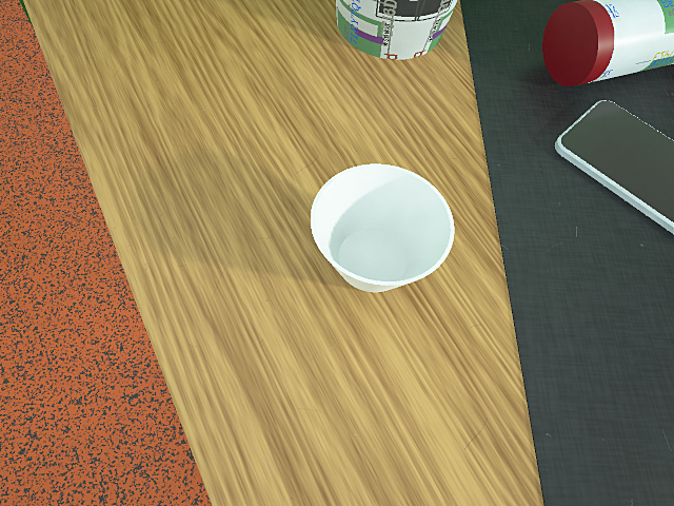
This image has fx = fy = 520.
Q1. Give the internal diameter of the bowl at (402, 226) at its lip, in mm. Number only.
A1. 81

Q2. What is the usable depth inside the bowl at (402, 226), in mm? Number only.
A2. 45

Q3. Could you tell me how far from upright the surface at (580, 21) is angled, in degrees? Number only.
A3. 0

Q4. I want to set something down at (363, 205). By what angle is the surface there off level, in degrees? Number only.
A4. 69

